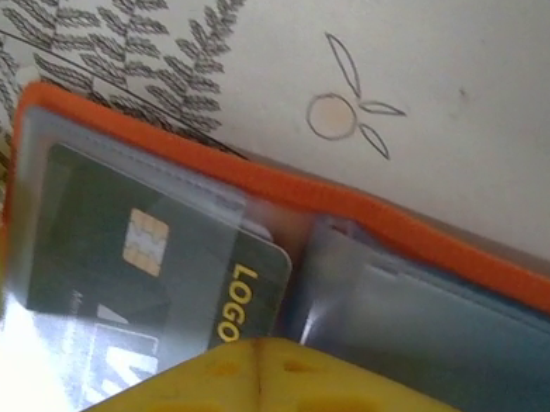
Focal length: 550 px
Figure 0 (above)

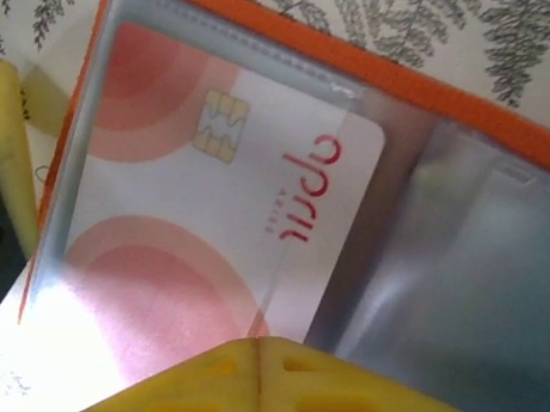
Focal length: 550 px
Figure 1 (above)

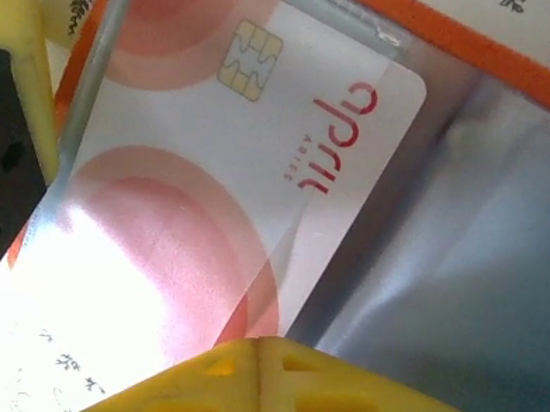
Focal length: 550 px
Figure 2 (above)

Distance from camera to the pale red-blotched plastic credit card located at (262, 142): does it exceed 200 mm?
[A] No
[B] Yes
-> [A] No
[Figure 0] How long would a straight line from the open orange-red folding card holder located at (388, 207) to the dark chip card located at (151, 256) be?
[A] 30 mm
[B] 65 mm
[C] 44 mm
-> [C] 44 mm
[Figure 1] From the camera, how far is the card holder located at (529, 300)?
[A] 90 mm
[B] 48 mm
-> [A] 90 mm
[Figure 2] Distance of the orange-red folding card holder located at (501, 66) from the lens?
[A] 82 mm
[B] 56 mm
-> [A] 82 mm
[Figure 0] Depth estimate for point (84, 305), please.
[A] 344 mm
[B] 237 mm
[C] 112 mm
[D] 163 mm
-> [C] 112 mm
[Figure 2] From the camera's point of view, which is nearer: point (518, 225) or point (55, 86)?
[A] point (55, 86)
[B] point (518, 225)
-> [B] point (518, 225)
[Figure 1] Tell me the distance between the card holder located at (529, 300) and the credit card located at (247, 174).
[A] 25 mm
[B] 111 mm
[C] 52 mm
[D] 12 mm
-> [C] 52 mm
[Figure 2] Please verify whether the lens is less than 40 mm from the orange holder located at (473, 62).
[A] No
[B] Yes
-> [A] No
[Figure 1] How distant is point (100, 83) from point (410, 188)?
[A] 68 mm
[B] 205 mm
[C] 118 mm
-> [A] 68 mm
